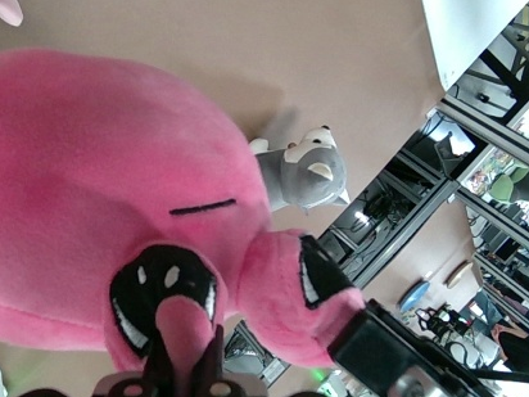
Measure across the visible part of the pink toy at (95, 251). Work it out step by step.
True size ≈ 12.6 cm
Edges: (46, 348), (183, 81)
Size in pixels = √((183 - 46)² + (348 - 81)²) = 300 px
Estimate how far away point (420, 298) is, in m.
2.355
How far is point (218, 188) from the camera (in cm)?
20.9
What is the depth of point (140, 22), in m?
0.571
